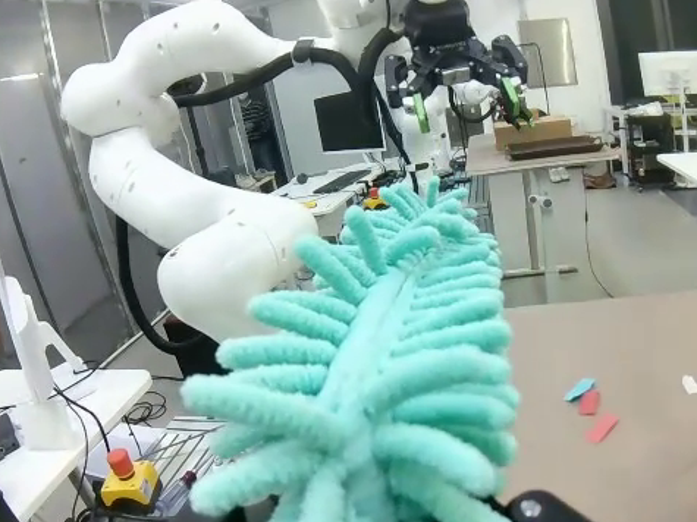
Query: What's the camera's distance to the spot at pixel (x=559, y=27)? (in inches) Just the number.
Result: 221.6
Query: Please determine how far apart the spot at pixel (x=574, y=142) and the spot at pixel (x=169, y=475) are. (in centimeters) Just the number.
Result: 192.0
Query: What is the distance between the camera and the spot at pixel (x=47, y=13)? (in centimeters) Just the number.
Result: 313.2
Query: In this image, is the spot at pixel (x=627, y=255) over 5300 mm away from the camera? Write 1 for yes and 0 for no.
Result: 0
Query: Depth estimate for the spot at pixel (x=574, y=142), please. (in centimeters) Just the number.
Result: 200.9
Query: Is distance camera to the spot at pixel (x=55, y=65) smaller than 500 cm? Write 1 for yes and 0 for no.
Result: 1
